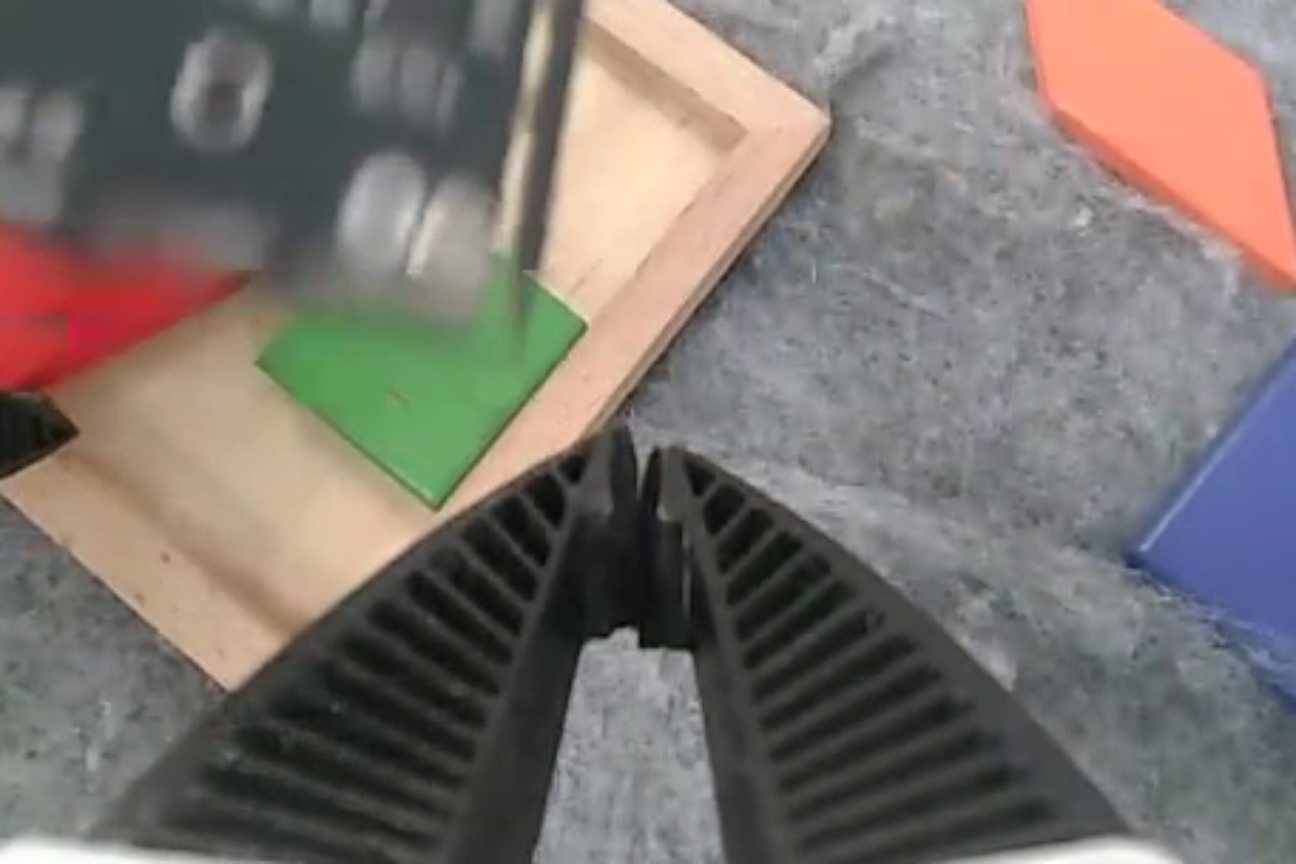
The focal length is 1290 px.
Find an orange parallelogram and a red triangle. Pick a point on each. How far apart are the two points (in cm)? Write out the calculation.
Orange parallelogram: pixel (1175, 112), depth ~ 20.6 cm
Red triangle: pixel (18, 311), depth ~ 18.7 cm
Gap in the image plane ~ 17.7 cm
Depth gap = 20.6 - 18.7 = 1.9 cm
Total distance = sqrt(gap in the image plane**2 + depth gap**2) = sqrt(17.7**2 + 1.9**2) = 17.8 cm
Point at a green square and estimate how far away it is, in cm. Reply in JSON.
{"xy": [416, 396], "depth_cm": 18.8}
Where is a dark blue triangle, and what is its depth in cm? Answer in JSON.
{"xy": [1257, 538], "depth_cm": 18.7}
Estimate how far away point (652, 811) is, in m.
0.18
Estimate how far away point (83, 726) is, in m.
0.19
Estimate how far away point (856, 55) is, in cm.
21.6
